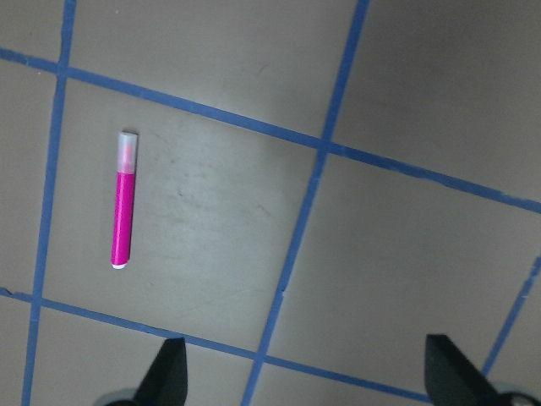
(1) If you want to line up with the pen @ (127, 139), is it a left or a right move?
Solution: left
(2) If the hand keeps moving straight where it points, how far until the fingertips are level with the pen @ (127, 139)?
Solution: around 21.3 centimeters
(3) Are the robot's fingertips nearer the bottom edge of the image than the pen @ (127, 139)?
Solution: yes
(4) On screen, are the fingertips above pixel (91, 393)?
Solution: yes
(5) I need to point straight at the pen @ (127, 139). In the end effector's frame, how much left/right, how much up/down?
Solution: 14.9 centimeters to the left / 9.4 centimeters up
